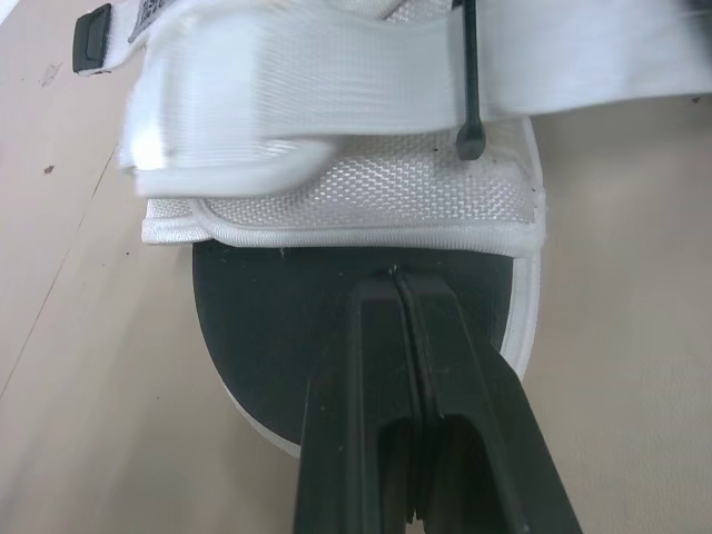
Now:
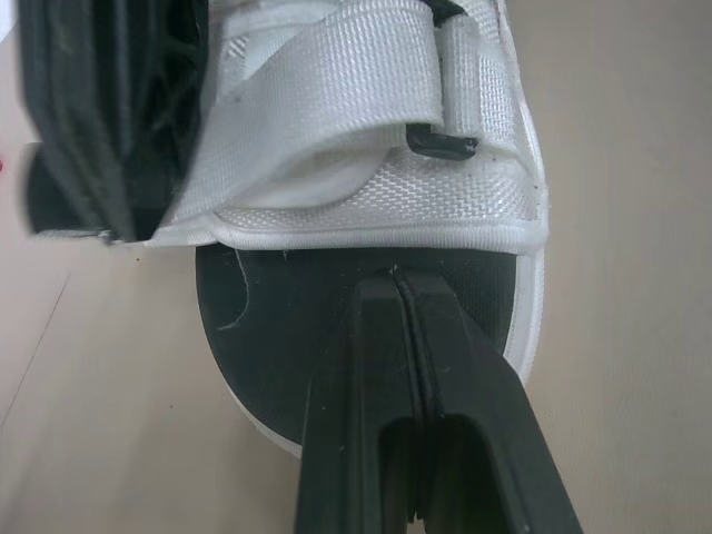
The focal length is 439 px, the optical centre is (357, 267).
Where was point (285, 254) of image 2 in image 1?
[282, 252]
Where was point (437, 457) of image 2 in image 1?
on the gripper
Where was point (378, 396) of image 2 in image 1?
on the gripper
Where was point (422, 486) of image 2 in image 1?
on the gripper
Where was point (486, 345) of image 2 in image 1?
on the gripper
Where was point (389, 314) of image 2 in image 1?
on the gripper
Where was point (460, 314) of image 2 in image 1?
on the gripper
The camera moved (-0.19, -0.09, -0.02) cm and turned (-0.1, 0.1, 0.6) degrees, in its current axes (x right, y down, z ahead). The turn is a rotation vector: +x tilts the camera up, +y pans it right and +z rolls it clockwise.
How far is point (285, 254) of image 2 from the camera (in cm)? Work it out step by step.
Match in image 1: (282, 252)
Lens distortion: small
With the camera's turn undone = (282, 252) rotated by (0.1, -0.1, -0.6) degrees = (281, 252)
Shift in x = 281 - 285 = -4 px, too small to triangulate
Estimated depth: about 10.7 cm
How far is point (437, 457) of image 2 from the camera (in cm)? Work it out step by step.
Match in image 1: it moves with the camera, so can't triangulate
Estimated depth: about 6.0 cm
